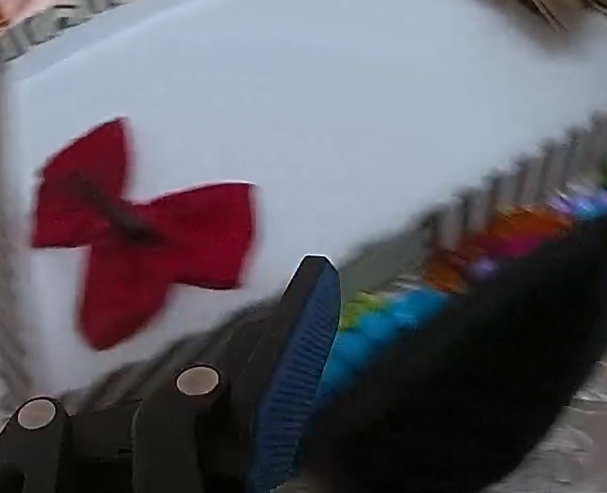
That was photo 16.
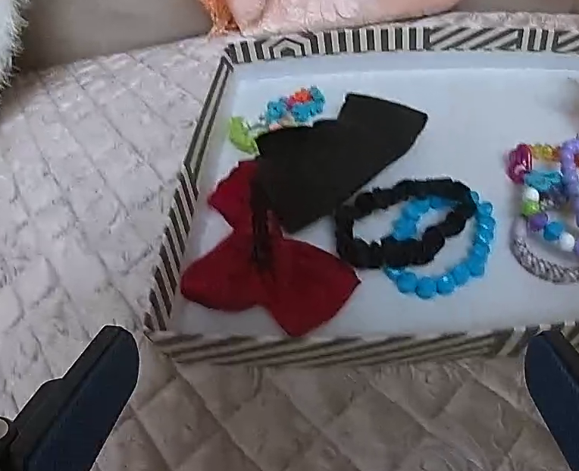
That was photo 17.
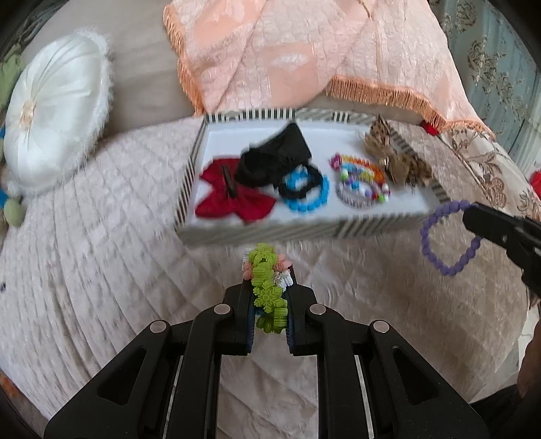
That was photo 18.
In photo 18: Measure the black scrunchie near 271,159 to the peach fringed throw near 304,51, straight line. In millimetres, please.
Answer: Around 287 mm.
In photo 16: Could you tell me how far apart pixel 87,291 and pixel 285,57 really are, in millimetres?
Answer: Around 143 mm.
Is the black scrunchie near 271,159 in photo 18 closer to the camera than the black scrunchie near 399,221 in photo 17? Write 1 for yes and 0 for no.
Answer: 1
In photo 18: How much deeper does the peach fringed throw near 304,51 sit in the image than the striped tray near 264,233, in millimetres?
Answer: Around 121 mm.
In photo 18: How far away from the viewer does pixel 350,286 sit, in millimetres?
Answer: Around 172 mm.
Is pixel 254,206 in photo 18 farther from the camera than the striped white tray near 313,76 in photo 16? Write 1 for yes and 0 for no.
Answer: 0
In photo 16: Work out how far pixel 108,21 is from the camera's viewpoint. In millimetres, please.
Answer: Around 304 mm.
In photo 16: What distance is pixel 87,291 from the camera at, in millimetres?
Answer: Around 200 mm.
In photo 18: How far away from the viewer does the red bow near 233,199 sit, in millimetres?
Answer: Around 210 mm.
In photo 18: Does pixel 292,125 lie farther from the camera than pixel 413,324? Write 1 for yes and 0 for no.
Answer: 1
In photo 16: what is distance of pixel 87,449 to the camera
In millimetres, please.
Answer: Around 81 mm.
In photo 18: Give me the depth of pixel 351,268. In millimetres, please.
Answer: Around 183 mm.
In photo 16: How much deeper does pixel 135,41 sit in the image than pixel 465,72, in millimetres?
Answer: Around 63 mm.
